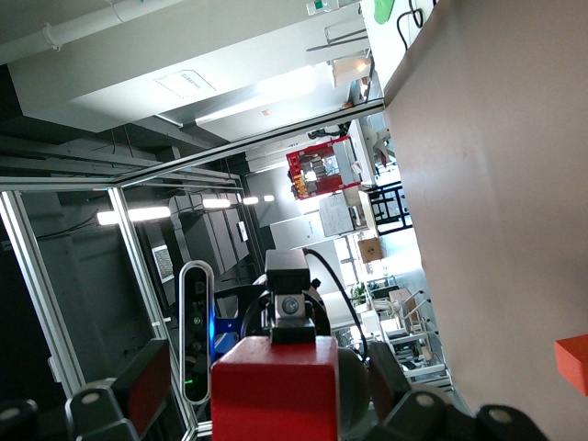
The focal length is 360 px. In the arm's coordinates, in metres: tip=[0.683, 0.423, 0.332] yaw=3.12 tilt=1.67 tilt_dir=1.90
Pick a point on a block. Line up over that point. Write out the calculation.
Block: at (275, 395)
Where the gripper would land: (274, 351)
Error right in the image ≈ -0.003 m
Error up in the image ≈ 0.026 m, ignoring height (the point only appears below the landing spot because of the viewpoint)
Image right, in the arm's axes = (cos(yaw), sin(yaw)) = (cos(3.12), sin(3.12)) = (-1.000, 0.022)
Image up, in the arm's axes = (-sin(yaw), cos(yaw)) = (-0.022, -1.000)
Move = error right × image right + error up × image up = -0.003 × (-1.000, 0.022) + 0.026 × (-0.022, -1.000) = (0.002, -0.026) m
Target = tip + move = (0.683, 0.423) + (0.002, -0.026) = (0.685, 0.397) m
Length of the move = √(0.002² + (-0.026)²) = 0.026 m
Lined up already (within 0.02 m)? 0.026 ≥ 0.02, so no
